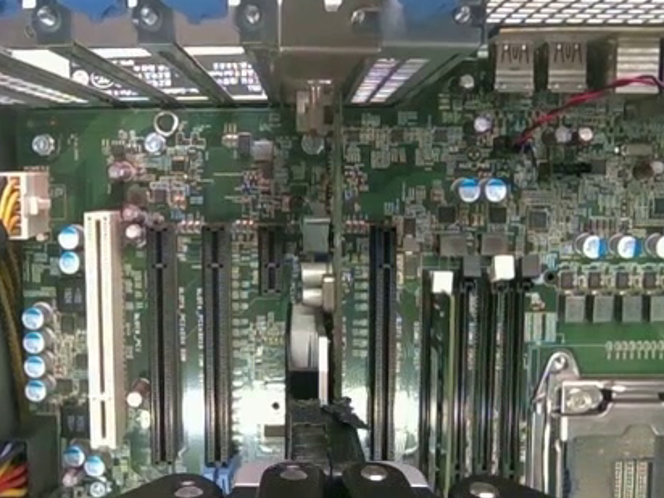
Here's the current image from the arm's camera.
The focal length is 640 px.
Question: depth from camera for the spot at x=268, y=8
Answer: 12.3 cm

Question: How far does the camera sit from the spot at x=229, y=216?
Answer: 23.3 cm

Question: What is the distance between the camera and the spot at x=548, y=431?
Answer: 24.4 cm

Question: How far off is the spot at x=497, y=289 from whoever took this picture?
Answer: 23.1 cm

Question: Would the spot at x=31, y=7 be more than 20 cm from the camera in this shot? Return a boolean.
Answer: false

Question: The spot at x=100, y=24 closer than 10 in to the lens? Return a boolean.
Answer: true

